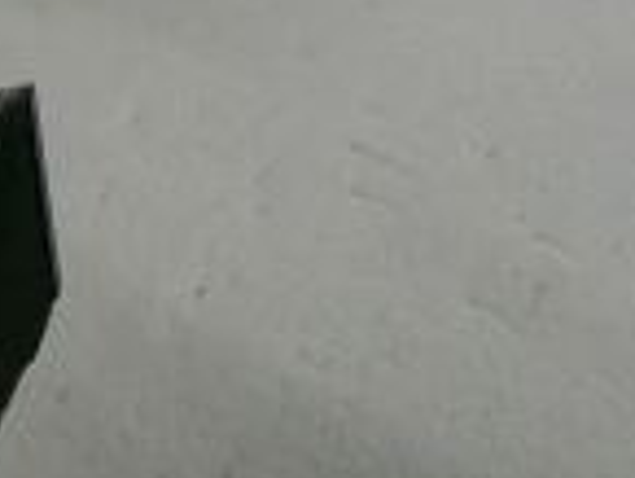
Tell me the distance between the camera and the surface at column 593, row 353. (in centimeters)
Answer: 15.5 cm
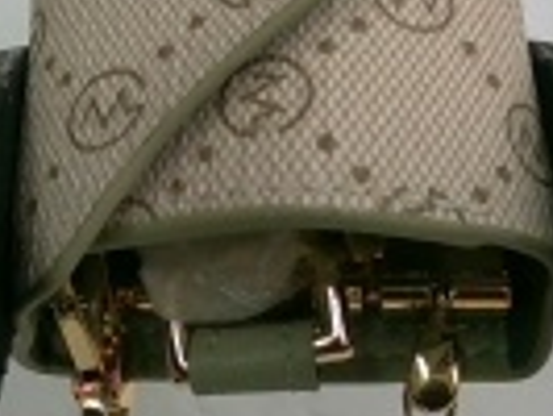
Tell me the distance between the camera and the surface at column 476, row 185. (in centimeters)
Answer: 8.3 cm
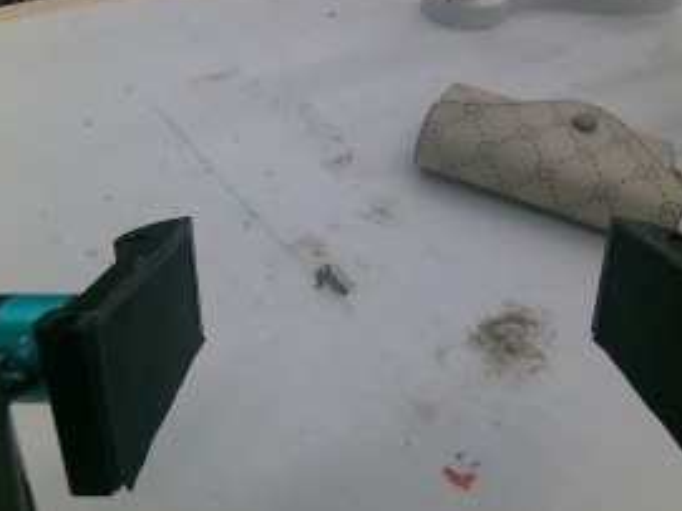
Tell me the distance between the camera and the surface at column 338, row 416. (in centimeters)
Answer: 16.7 cm
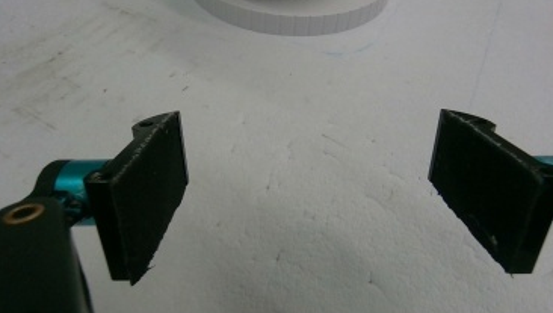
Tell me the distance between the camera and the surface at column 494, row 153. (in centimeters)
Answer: 7.9 cm
